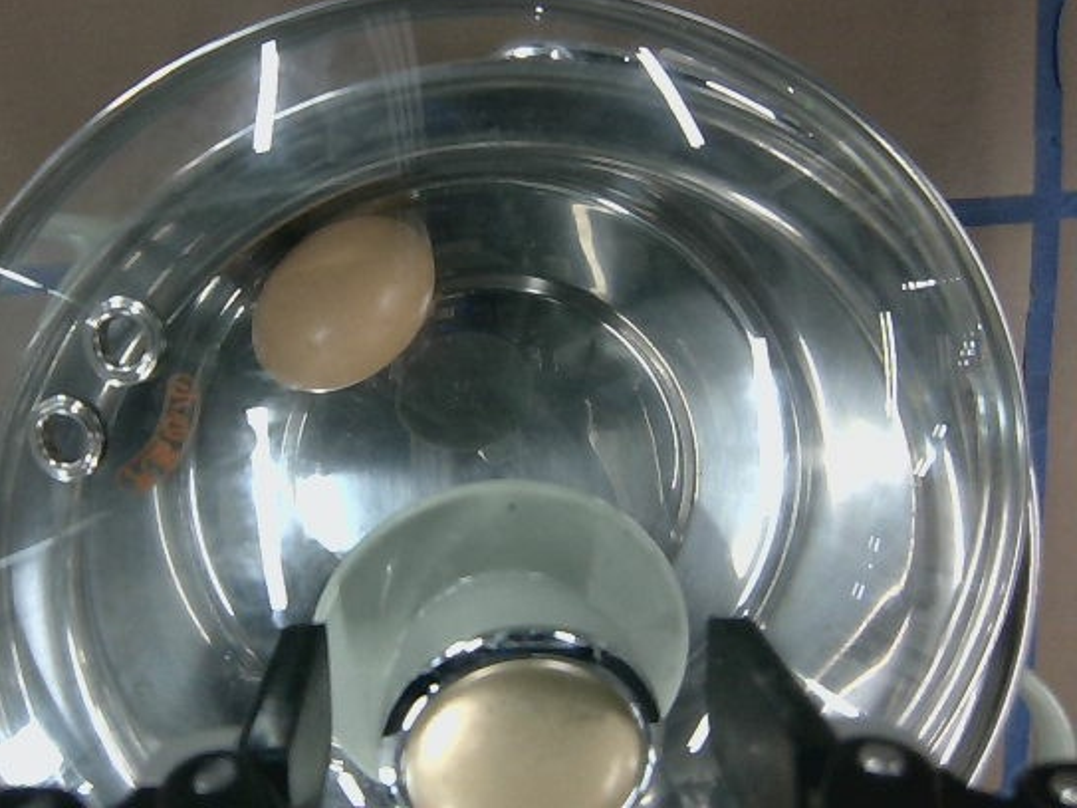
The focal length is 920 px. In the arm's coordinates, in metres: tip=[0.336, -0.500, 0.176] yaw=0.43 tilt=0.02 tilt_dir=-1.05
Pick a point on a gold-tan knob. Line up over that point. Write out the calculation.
Gold-tan knob: pixel (526, 753)
Where the gripper would land: (516, 670)
Offset right in the image ≈ 0.001 m
Offset up in the image ≈ -0.004 m
Image right, in the arm's axes = (cos(yaw), sin(yaw)) = (cos(0.43), sin(0.43)) = (0.909, 0.417)
Image up, in the arm's axes = (-sin(yaw), cos(yaw)) = (-0.417, 0.909)
Move = offset right · image right + offset up · image up = 0.001 · (0.909, 0.417) + (-0.004) · (-0.417, 0.909) = (0.003, -0.003) m
Goal = tip + move = (0.336, -0.500) + (0.003, -0.003) = (0.339, -0.503) m
Distance to move = √(0.003² + (-0.003)²) = 0.004 m
Lined up to begin with (within 0.02 m)? 0.004 < 0.02, so yes
